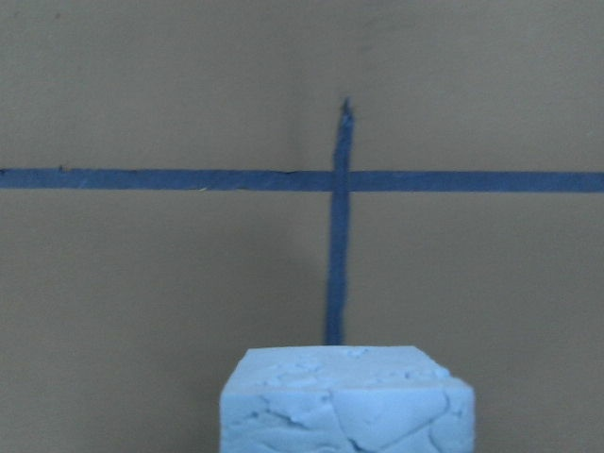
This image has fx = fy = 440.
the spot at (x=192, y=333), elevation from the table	0 millimeters
